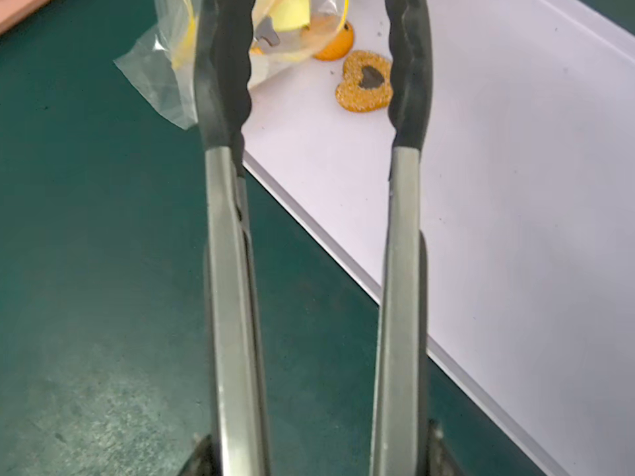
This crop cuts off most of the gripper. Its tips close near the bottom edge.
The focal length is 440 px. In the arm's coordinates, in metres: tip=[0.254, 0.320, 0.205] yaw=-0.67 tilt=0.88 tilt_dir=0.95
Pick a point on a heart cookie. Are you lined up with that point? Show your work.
Heart cookie: at (365, 80)
Where the gripper would land if lowered straight down: (335, 439)
Gap right in the picture ~ 0.027 m
Gap up in the picture ~ 0.240 m
Picture right, in the arm's axes = (cos(yaw), sin(yaw)) = (cos(-0.67), sin(-0.67)) = (0.784, -0.621)
Picture up, in the arm's axes = (-sin(yaw), cos(yaw)) = (0.621, 0.784)
Move = gap right * picture right + gap up * picture up = 0.027 * (0.784, -0.621) + 0.240 * (0.621, 0.784) = (0.170, 0.171) m
New position = tip + move = (0.254, 0.320) + (0.170, 0.171) = (0.424, 0.491) m
Length of the move = sqrt(0.170**2 + 0.171**2) = 0.241 m
Lined up (within 0.02 m)? 0.241 >= 0.02, so no
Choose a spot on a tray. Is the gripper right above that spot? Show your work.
Tray: at (626, 250)
Where the gripper would land if lowered straight down: (335, 439)
Gap right in the picture ~ 0.195 m
Gap up in the picture ~ 0.108 m
Picture right, in the arm's axes = (cos(yaw), sin(yaw)) = (cos(-0.67), sin(-0.67)) = (0.784, -0.621)
Picture up, in the arm's axes = (-sin(yaw), cos(yaw)) = (0.621, 0.784)
Move = gap right * picture right + gap up * picture up = 0.195 * (0.784, -0.621) + 0.108 * (0.621, 0.784) = (0.220, -0.036) m
New position = tip + move = (0.254, 0.320) + (0.220, -0.036) = (0.474, 0.284) m
Length of the move = sqrt(0.220**2 + (-0.036)**2) = 0.223 m
Lined up (within 0.02 m)? 0.223 >= 0.02, so no
